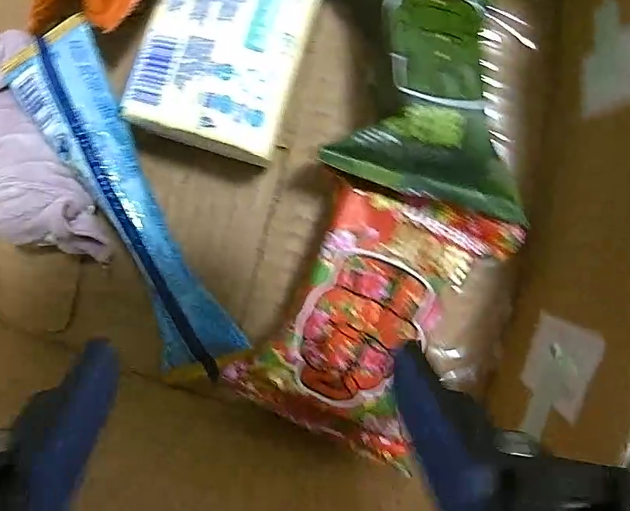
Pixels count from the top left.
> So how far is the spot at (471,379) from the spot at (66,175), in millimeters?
187 millimeters
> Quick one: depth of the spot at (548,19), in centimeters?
18.1 centimeters
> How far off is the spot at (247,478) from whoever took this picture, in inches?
5.9 inches
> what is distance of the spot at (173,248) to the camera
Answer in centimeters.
18.9 centimeters
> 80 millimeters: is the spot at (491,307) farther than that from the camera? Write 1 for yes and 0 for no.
1
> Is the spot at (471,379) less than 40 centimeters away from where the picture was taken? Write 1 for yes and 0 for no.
1
